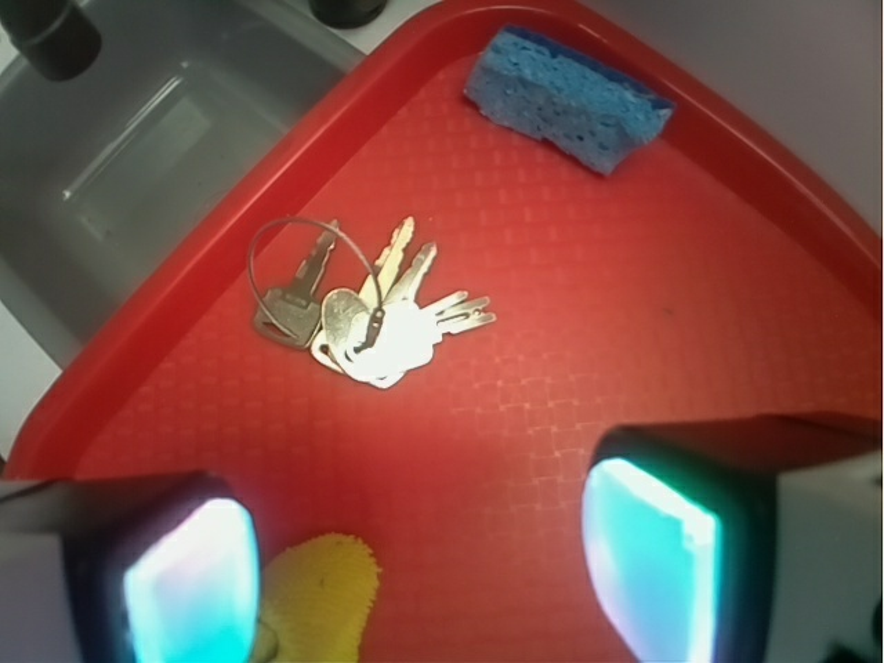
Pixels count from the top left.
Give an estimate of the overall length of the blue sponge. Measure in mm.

It comes to about 64 millimeters.

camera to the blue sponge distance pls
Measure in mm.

148 millimeters.

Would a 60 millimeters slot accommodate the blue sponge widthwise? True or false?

True.

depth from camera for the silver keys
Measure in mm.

Looks like 153 millimeters.

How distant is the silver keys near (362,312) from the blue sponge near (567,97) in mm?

Just about 99 millimeters.

